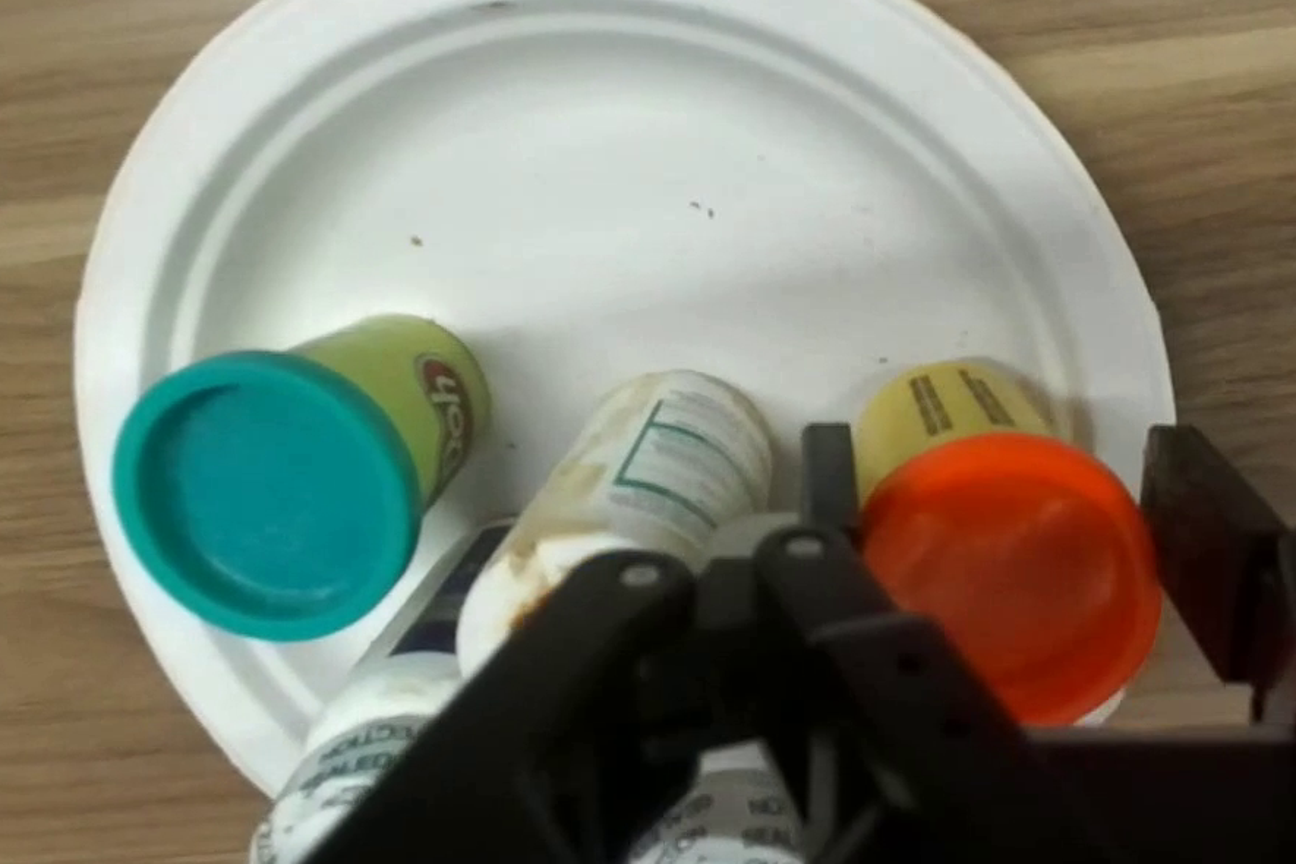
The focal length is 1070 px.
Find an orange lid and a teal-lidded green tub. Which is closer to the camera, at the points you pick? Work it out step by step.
Orange lid: at (1009, 573), depth ~ 16.0 cm
Teal-lidded green tub: at (265, 495), depth ~ 18.2 cm
Compare the depths: 16.0 < 18.2
Closer to the camera: orange lid
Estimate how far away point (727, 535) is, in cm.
16.5
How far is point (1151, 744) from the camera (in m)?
0.096
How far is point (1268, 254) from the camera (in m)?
0.211
